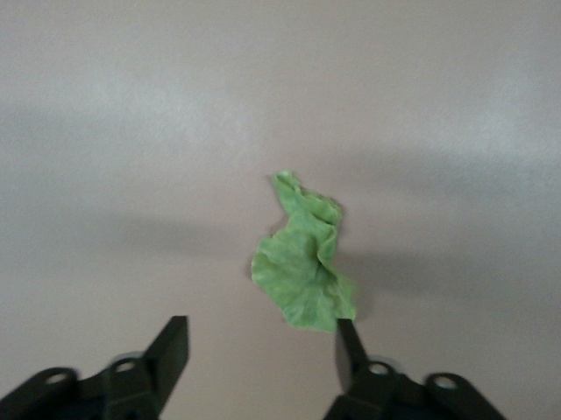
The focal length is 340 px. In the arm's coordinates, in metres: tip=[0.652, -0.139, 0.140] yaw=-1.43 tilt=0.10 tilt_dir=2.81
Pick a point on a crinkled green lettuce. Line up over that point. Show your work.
Crinkled green lettuce: pixel (293, 269)
Spot straight below the gripper: (278, 257)
Offset right in the image ≈ 0.014 m
Offset up in the image ≈ -0.011 m
Image right, in the arm's axes = (cos(yaw), sin(yaw)) = (cos(-1.43), sin(-1.43)) = (0.140, -0.990)
Image up, in the arm's axes = (-sin(yaw), cos(yaw)) = (0.990, 0.140)
Move = offset right · image right + offset up · image up = 0.014 · (0.140, -0.990) + (-0.011) · (0.990, 0.140) = (-0.009, -0.015) m
Target = tip + move = (0.652, -0.139) + (-0.009, -0.015) = (0.643, -0.154) m
Length of the move = √((-0.009)² + (-0.015)²) = 0.017 m
Already lined up (within 0.02 m)? 0.017 < 0.02, so yes
